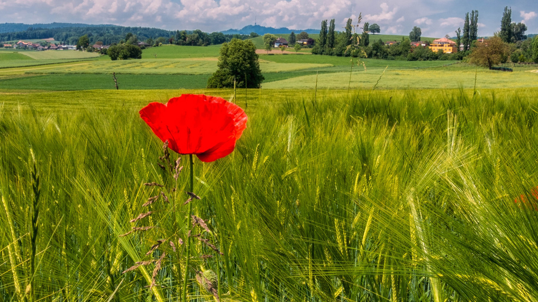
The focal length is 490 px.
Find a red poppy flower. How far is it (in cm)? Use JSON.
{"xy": [197, 125], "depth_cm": 35.2}
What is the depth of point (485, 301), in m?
0.349
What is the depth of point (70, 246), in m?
0.363
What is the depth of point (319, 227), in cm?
36.5
